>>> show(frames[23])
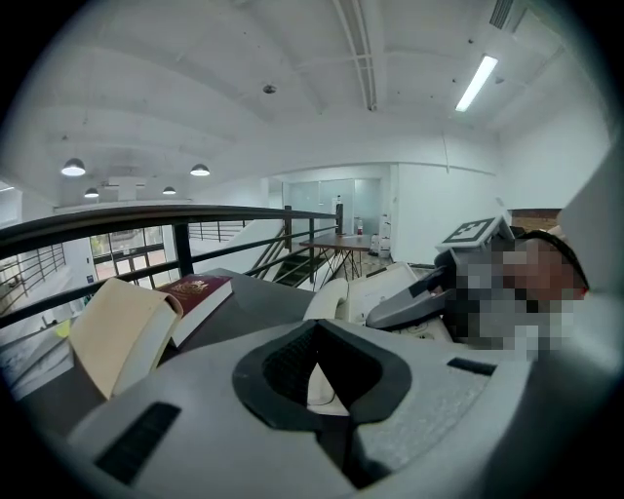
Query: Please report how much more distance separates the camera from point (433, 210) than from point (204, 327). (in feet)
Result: 7.5
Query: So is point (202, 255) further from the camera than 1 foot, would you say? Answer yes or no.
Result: yes
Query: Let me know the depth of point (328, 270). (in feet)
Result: 8.0
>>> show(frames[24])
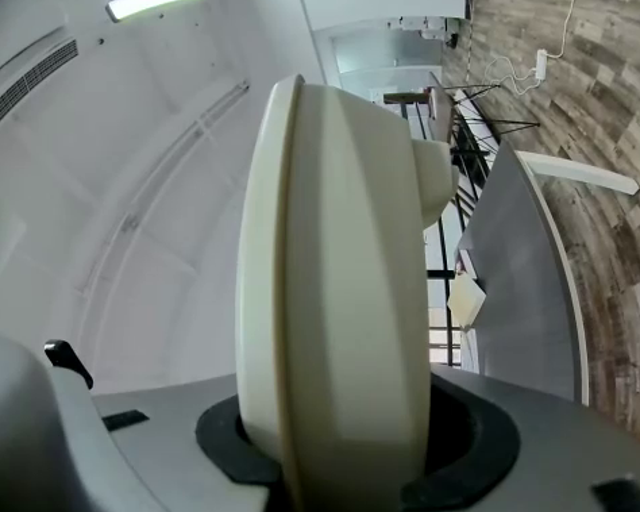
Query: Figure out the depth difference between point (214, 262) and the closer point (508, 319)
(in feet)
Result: 8.3
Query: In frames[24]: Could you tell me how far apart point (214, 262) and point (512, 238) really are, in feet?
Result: 11.0
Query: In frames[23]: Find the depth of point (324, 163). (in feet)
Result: 10.2
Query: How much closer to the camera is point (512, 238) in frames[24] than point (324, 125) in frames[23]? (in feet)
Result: 7.9
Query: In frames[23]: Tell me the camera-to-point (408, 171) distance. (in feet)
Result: 8.3
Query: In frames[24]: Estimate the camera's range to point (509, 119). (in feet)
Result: 3.9
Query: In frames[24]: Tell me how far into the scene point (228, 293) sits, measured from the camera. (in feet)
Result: 10.7
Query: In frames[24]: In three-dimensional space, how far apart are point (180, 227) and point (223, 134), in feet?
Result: 5.3
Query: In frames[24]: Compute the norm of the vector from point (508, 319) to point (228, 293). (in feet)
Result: 11.6
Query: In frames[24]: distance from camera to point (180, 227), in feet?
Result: 7.9
